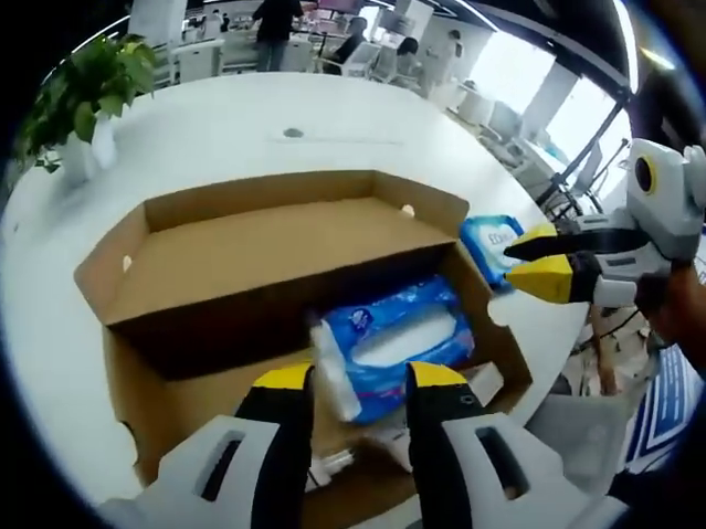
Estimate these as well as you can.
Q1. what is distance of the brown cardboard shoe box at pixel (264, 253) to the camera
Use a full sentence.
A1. The brown cardboard shoe box at pixel (264, 253) is at a depth of 16.5cm.

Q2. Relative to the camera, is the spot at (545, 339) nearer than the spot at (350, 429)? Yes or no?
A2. No.

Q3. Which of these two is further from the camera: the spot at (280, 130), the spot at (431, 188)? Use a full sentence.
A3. Comparing the spot at (431, 188) and the spot at (280, 130), the more distant object is the spot at (280, 130).

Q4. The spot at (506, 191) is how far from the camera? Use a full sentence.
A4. The estimated depth of the spot at (506, 191) from the camera is 52.2cm.

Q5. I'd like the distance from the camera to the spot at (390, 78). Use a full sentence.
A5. The spot at (390, 78) has a depth from the camera of 218.3cm.

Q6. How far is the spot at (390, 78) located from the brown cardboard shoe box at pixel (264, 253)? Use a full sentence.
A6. Measured point to point, the spot at (390, 78) and the brown cardboard shoe box at pixel (264, 253) are 308.8cm apart.

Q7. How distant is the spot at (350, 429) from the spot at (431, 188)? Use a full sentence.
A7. The distance from the spot at (431, 188) to the spot at (350, 429) is 24.5cm.

